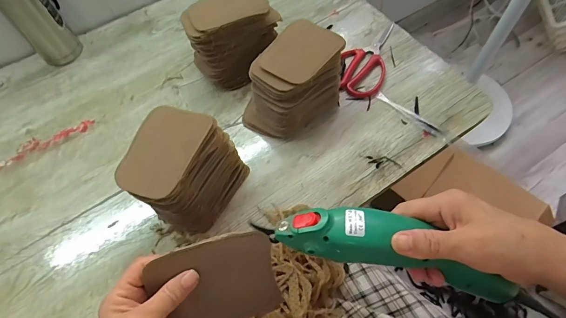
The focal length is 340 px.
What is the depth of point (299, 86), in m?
0.462
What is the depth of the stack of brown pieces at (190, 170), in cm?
44.1
